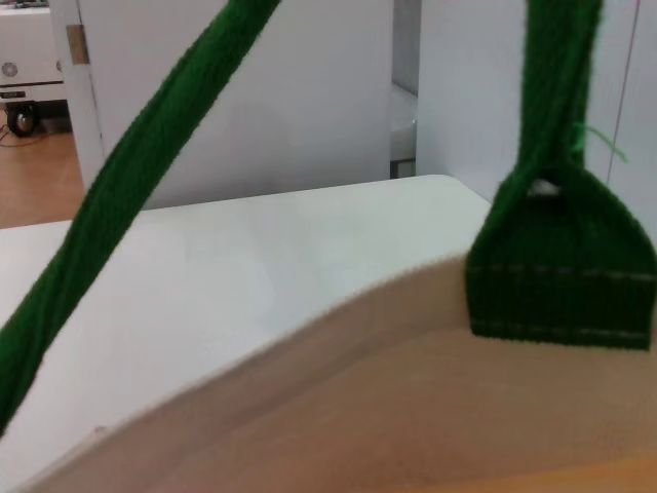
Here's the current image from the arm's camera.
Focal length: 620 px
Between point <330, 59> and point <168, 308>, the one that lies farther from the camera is point <330, 59>.
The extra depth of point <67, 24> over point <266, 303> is 107 mm.
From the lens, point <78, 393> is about 456 mm away.
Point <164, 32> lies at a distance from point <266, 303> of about 357 mm.
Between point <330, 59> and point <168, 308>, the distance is 407 mm.
